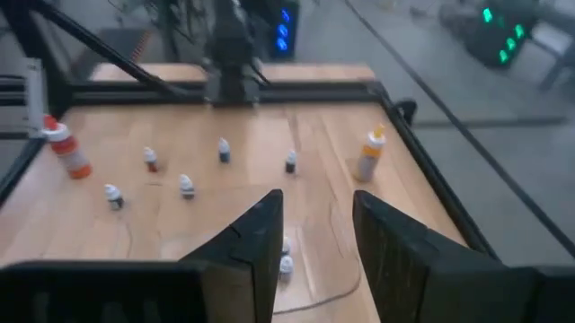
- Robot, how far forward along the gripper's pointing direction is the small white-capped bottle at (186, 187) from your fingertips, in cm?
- Close to 32.3 cm.
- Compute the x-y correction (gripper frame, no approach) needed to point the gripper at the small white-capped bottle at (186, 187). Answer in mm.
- Go 173 mm to the left and 144 mm down.
